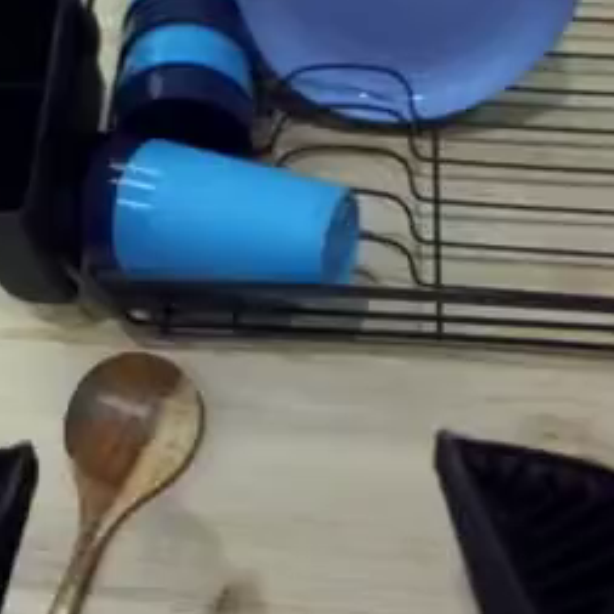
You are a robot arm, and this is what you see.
Input: Judging by the image, how wide do you think the blue cup located at [200, 217] is? (in cm) A rough figure will do.
Output: About 6 centimeters
Input: How long is the blue cup located at [200, 217] please? (in cm) A rough figure will do.
Output: About 13 centimeters
Input: What distance is the blue cup located at [200, 217] from the camera at? (in cm) A rough figure will do.
Output: About 41 centimeters
